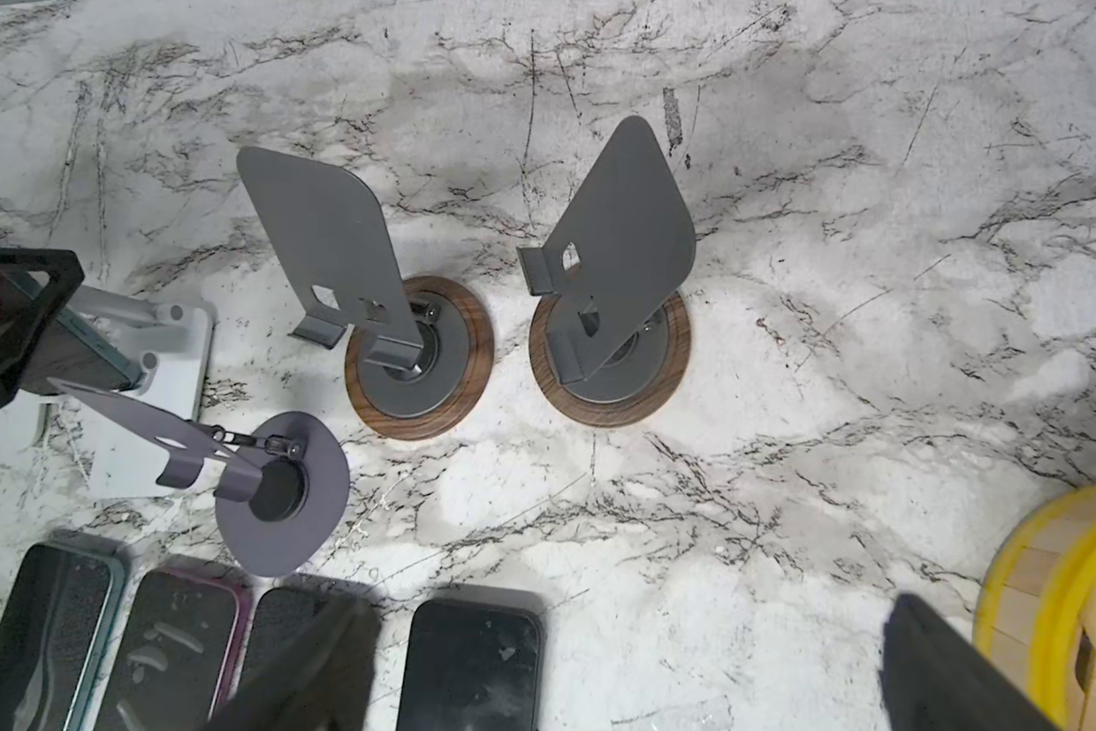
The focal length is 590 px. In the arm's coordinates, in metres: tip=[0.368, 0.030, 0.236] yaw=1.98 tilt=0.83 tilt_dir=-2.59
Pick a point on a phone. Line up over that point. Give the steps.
Phone: at (473, 651)
Spot straight below the gripper: (695, 568)
Offset right in the picture ≈ -0.116 m
Offset up in the picture ≈ -0.038 m
Picture right, in the arm's axes = (cos(yaw), sin(yaw)) = (cos(1.98), sin(1.98)) = (-0.398, 0.917)
Picture up, in the arm's axes = (-sin(yaw), cos(yaw)) = (-0.917, -0.398)
Move = offset right × picture right + offset up × picture up = -0.116 × (-0.398, 0.917) + (-0.038) × (-0.917, -0.398) = (0.081, -0.091) m
Target = tip + move = (0.368, 0.030) + (0.081, -0.091) = (0.449, -0.061) m
Length of the move = √(0.081² + (-0.091)²) = 0.122 m
Lined up already (within 0.02 m)? 0.122 ≥ 0.02, so no
